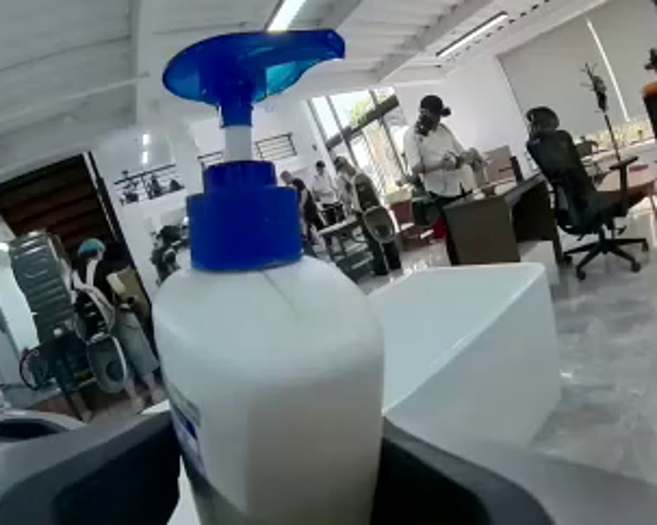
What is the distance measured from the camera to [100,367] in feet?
7.08

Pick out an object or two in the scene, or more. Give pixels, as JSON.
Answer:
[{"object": "pump bottle", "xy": [272, 411]}]

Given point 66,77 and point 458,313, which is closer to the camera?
point 458,313

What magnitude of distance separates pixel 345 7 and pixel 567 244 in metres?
2.95

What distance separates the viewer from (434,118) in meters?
2.37

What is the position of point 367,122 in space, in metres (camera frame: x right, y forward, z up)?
(0.670, 5.136, 2.264)

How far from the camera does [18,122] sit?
7.005 ft

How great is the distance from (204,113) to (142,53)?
1.45m

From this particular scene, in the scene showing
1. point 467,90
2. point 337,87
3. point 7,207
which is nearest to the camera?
point 7,207

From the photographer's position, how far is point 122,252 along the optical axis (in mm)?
3470

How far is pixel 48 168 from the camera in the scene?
9.617 feet

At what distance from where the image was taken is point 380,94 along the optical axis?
5023 mm

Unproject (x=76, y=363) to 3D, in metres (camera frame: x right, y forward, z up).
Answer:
(-2.345, 2.481, -0.975)

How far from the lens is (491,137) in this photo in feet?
18.39

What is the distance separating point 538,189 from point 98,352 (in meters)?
3.70

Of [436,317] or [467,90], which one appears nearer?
[436,317]

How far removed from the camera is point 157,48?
7.719 ft

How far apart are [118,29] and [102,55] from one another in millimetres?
317
